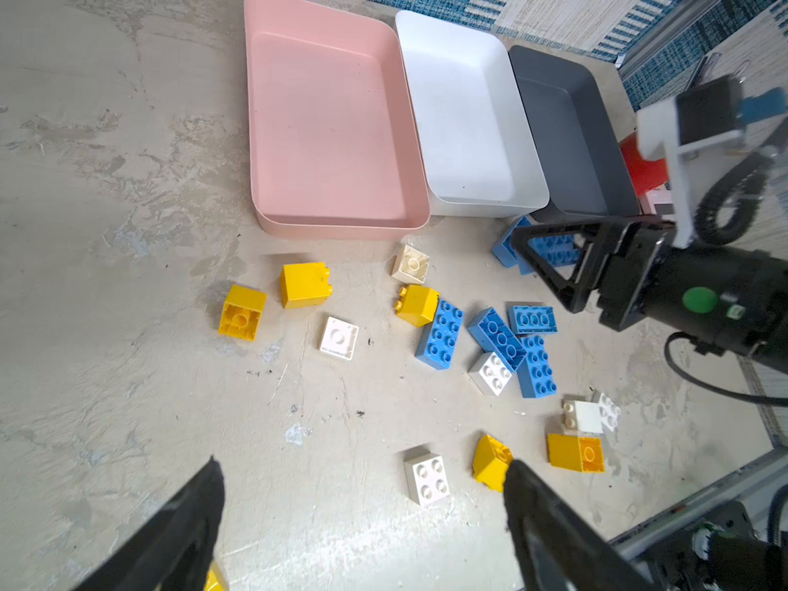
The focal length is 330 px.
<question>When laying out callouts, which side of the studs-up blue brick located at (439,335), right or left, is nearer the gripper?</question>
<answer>left</answer>
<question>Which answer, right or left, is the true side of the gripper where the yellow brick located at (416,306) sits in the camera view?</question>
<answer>right</answer>
